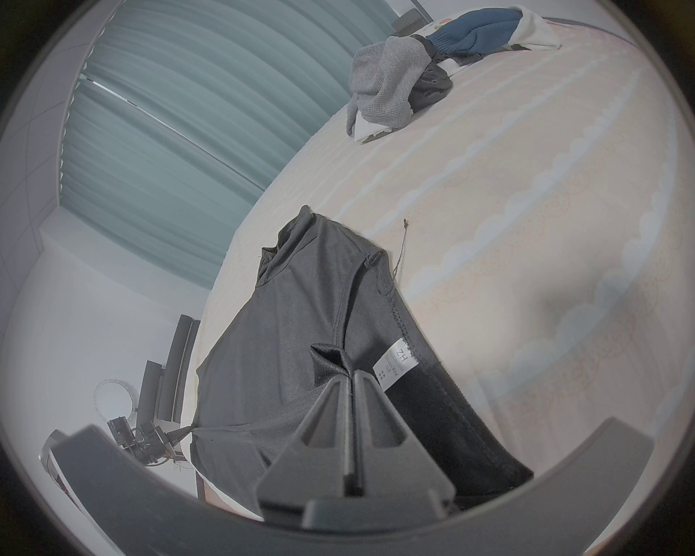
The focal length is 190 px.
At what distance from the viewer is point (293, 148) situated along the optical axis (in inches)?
47.06

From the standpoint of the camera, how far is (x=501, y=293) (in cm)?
8.6

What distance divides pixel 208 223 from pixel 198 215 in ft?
0.416

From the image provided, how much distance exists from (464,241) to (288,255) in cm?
24.1

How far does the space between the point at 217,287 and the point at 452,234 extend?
96.4 centimetres

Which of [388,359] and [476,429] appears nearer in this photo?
[476,429]

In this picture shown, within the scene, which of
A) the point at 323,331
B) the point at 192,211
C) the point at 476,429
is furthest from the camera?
the point at 192,211

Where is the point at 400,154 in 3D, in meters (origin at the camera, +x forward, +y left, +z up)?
(0.209, -0.068, 0.157)

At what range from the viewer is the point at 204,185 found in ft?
4.089

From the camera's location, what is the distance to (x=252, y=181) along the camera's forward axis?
133.1cm

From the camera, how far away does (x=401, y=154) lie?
206mm

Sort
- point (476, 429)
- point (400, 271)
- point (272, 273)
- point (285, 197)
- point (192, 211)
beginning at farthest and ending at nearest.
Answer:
point (192, 211) > point (285, 197) > point (272, 273) > point (400, 271) > point (476, 429)

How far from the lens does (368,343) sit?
129mm

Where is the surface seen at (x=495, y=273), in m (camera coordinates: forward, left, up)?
(0.092, -0.087, 0.003)

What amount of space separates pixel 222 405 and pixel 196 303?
2.415 metres

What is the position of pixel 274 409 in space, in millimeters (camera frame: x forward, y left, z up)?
(159, 74, -133)

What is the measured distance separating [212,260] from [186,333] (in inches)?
35.54

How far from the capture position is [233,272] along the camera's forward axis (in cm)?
61.3

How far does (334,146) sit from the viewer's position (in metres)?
0.445

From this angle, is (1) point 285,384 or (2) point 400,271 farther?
(1) point 285,384

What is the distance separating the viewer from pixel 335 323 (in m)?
0.156

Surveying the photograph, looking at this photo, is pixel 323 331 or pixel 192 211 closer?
pixel 323 331

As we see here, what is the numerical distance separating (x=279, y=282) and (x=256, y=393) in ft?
0.501
